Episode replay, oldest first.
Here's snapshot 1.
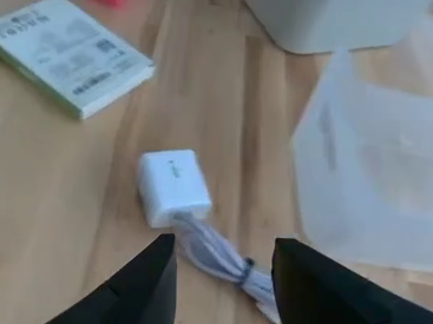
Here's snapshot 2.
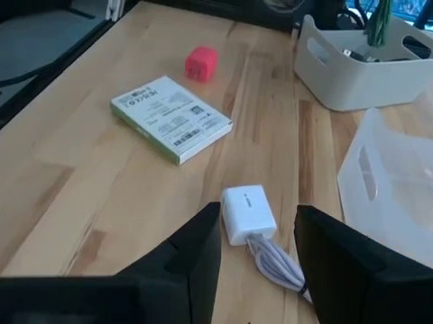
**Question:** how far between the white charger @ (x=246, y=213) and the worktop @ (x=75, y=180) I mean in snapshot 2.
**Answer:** The distance is about 16.4 centimeters.

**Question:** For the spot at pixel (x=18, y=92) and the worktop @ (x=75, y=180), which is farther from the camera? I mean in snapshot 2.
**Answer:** The spot at pixel (x=18, y=92).

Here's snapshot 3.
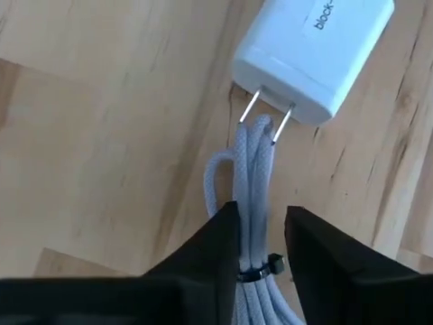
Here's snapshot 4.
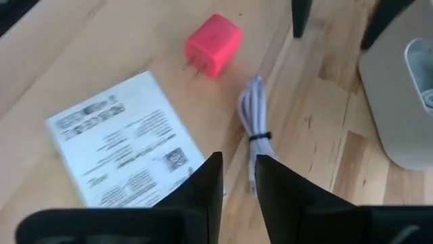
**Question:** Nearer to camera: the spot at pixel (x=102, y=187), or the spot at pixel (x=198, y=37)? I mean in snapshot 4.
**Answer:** I'd say the spot at pixel (x=102, y=187).

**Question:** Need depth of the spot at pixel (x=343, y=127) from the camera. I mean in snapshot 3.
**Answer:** I'd estimate 11.4 centimeters.

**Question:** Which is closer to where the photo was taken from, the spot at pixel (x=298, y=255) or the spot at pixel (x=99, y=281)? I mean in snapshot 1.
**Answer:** I'd say the spot at pixel (x=298, y=255).

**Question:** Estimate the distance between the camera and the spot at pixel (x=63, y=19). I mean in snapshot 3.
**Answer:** Estimated at 12.0 centimeters.

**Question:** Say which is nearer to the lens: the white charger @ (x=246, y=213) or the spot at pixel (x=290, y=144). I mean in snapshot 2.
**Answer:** The white charger @ (x=246, y=213) is nearer the lens.

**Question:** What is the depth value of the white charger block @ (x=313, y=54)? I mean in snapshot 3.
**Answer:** 9.0 centimeters or so.

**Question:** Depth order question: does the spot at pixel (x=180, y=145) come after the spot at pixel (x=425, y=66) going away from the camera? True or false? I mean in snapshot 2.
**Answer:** False

